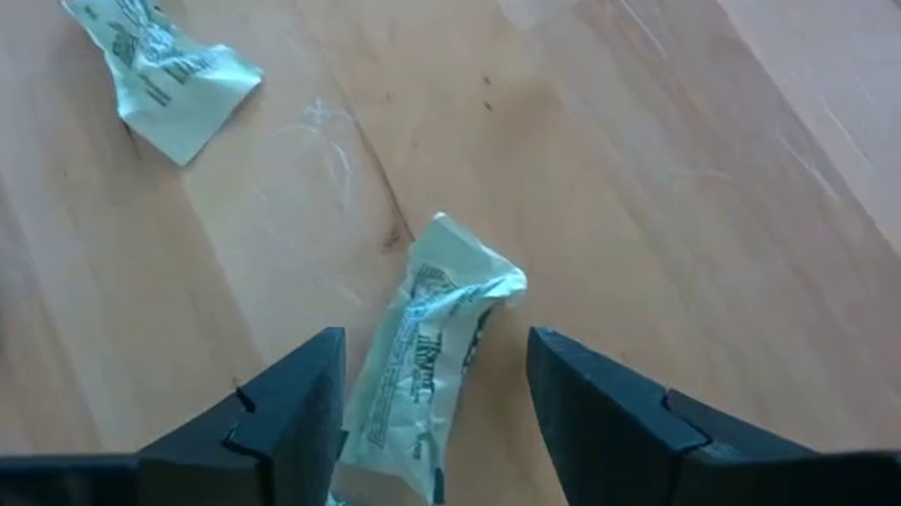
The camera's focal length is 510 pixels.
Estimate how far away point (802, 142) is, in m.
0.110
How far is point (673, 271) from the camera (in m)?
0.109
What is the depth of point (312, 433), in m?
0.080
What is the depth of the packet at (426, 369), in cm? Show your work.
Physical span: about 5.3 cm
Edge pixels: (387, 472), (476, 241)
Span in the image = sqrt((476 - 387)^2 + (472 - 241)^2) = 248 px
Distance = focal length * physical span / span in the image = 510 * 5.3 / 248 = 10.9 cm
